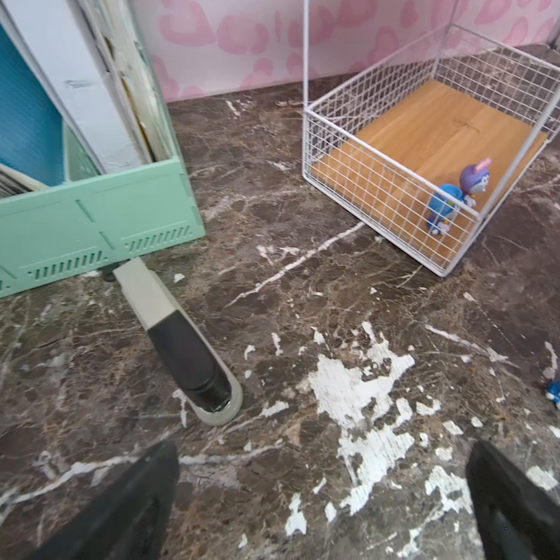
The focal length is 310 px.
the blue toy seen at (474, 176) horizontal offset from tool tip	Right by 0.160 metres
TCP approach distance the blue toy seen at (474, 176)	0.270 metres
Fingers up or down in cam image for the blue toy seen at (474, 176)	Up
